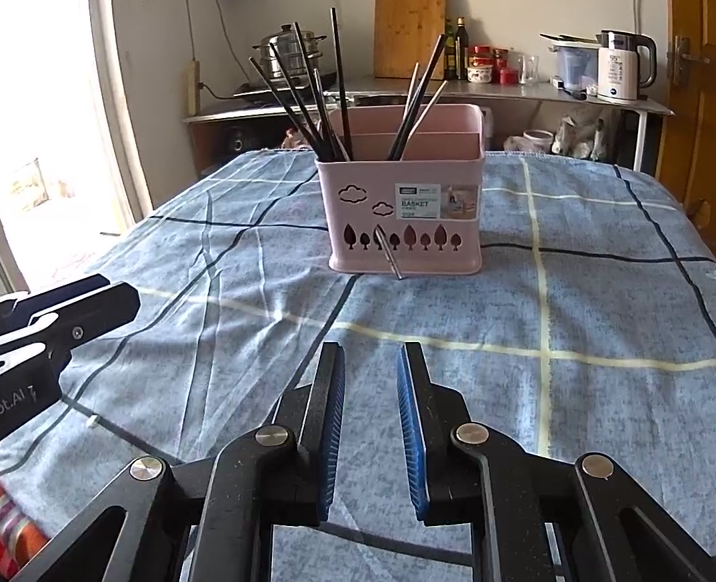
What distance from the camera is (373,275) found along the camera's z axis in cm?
38.1

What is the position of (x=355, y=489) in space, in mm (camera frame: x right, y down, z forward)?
(-2, 111, 210)

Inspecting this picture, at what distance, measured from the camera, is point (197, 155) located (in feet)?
5.354

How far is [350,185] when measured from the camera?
349 millimetres

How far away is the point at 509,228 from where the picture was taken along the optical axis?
42.4 centimetres

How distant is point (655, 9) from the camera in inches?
40.53

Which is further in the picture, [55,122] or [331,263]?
[55,122]

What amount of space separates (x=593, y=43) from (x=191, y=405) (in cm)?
152.6

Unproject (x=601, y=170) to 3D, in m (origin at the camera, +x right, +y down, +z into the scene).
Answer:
(0.385, -0.183, 0.548)

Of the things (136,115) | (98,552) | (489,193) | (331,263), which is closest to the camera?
(98,552)

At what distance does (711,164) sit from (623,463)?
1.514 meters

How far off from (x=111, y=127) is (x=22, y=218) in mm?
2796

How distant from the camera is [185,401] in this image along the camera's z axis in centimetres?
27.1

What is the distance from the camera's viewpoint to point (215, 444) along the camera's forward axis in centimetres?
24.0

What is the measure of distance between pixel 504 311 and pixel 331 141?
21.4 cm

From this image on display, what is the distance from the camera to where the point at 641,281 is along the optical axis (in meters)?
0.321

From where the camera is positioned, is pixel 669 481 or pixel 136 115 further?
pixel 136 115

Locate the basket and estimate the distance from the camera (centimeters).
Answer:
(404, 213), 35.2 centimeters
